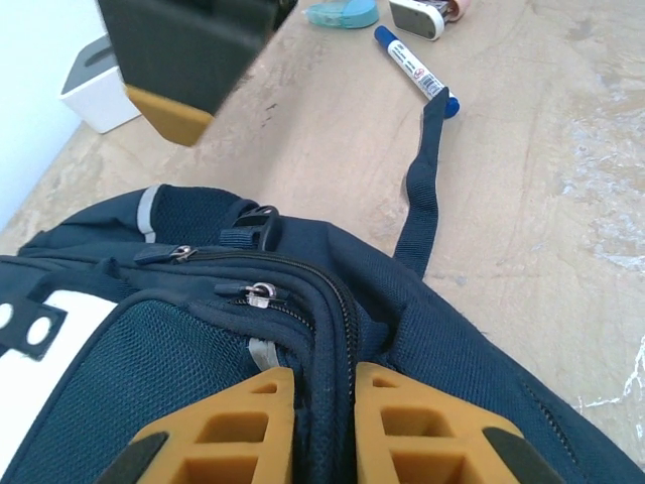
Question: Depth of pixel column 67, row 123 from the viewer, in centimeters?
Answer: 58.9 cm from the camera.

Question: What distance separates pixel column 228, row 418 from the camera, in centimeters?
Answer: Depth: 7.2 cm.

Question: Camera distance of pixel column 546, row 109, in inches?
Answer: Close to 10.1 in.

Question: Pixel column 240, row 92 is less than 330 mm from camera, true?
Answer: no

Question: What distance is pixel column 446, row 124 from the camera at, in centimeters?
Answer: I'd say 28.3 cm.

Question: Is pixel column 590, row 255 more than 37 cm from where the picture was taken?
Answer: no

